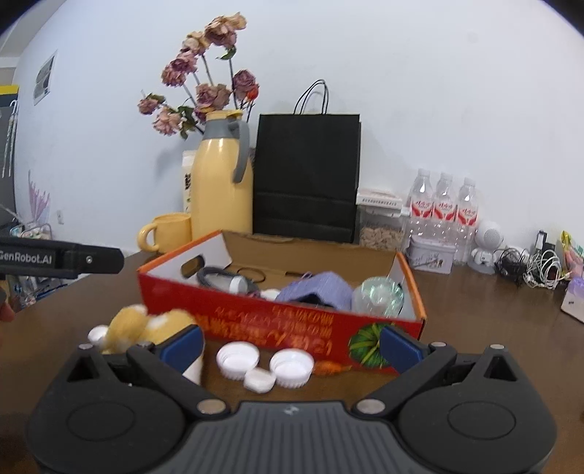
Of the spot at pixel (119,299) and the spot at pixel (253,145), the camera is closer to the spot at pixel (119,299).
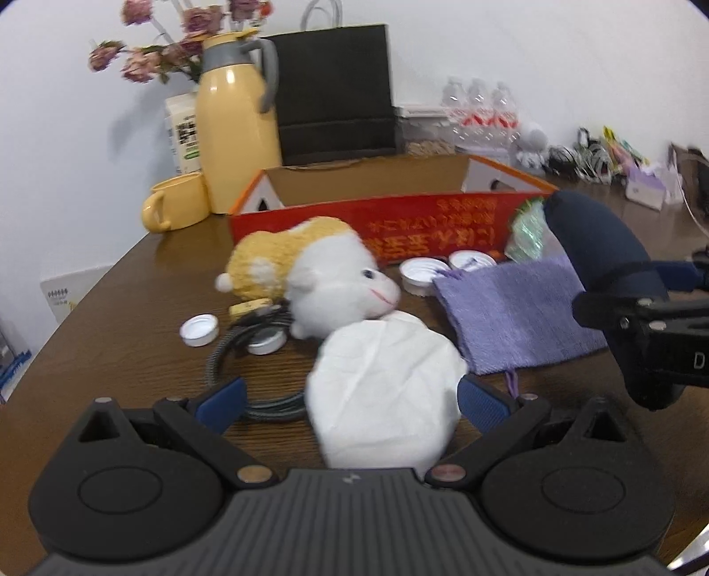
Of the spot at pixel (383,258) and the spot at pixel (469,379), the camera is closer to the spot at pixel (469,379).
